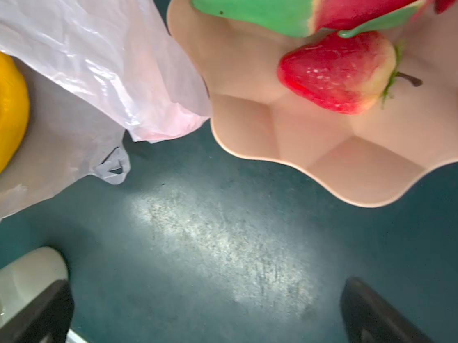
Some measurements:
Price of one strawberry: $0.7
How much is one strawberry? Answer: $0.7
If the end effector travels 5 centimetres straight along where it's pointed, does it stop short of the scalloped dish at (353,164)? (yes/no) Answer: Yes
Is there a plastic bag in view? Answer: Yes, there is.
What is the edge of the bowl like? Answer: The bowl has a wavy, scalloped edge.
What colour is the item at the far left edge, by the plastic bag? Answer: It is yellow.
